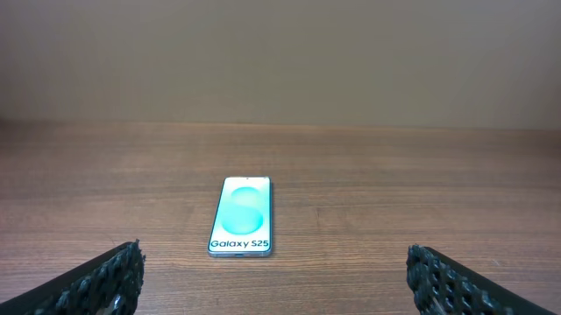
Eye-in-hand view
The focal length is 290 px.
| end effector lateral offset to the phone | left: 4.5 centimeters |
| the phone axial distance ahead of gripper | 19.5 centimeters |
